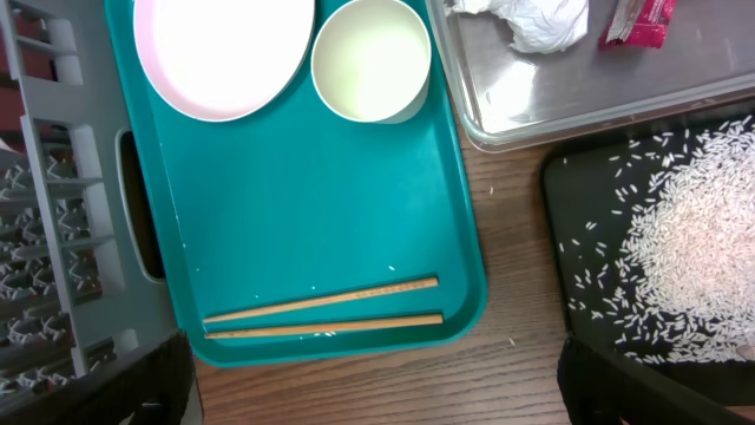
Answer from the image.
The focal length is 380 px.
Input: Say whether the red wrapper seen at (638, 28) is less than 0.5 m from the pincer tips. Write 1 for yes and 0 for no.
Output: 1
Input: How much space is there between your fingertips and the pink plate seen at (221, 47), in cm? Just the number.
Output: 35.0
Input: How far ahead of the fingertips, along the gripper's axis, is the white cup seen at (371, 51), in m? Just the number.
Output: 0.189
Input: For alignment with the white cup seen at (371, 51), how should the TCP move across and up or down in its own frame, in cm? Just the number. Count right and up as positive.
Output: -0.3, 6.2
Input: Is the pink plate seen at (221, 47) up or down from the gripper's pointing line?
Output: up
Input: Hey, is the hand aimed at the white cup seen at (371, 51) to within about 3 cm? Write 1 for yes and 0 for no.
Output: 0
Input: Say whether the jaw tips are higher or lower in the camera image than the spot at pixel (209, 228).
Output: lower
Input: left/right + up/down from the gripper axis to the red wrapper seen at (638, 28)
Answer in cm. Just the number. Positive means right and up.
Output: 15.8, 7.6
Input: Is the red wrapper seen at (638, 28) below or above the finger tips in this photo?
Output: above
